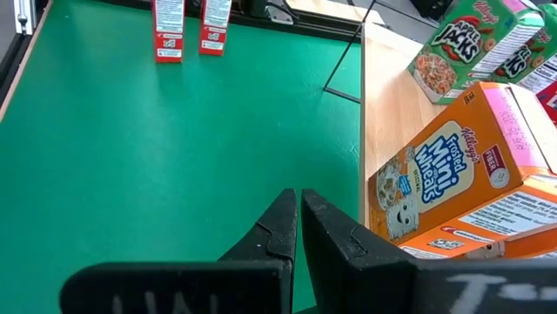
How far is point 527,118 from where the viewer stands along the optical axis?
144 millimetres

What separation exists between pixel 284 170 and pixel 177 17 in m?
0.268

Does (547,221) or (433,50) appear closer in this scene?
(547,221)

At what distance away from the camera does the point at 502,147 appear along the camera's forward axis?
0.136 metres

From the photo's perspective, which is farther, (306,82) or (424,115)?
(306,82)

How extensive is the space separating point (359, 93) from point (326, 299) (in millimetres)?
548

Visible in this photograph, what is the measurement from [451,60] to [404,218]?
0.777 feet

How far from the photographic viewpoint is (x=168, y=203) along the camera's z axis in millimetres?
340

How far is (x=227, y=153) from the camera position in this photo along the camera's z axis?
1.325 feet

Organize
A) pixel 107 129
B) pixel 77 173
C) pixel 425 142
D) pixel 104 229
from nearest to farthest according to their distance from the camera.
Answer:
pixel 425 142
pixel 104 229
pixel 77 173
pixel 107 129

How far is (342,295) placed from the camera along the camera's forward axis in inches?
2.38

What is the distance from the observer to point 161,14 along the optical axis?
0.395 metres

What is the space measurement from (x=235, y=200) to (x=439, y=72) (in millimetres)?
299

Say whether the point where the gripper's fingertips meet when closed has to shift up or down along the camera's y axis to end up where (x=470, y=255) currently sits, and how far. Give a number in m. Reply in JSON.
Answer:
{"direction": "down", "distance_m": 0.055}

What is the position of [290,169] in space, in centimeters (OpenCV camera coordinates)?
(2.1, 2.1, 42.1)

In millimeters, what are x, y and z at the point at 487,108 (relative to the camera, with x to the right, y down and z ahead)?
(115, -25, 152)

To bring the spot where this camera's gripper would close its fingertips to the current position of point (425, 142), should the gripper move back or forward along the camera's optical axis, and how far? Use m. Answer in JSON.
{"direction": "forward", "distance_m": 0.084}

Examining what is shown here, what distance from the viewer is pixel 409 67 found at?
15.37 inches

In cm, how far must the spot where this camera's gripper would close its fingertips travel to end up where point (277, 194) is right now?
28.5

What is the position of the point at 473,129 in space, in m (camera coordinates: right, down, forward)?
(0.111, -0.014, 0.157)

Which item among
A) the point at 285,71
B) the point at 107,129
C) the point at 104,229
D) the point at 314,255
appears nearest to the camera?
the point at 314,255

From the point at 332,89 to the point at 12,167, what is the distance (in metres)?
0.492

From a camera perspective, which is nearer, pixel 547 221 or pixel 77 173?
pixel 547 221

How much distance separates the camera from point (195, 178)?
36.9 centimetres

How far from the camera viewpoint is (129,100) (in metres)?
0.406

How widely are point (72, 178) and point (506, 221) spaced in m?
0.398

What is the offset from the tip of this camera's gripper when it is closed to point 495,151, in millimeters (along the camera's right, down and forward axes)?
(99, -20, 30)
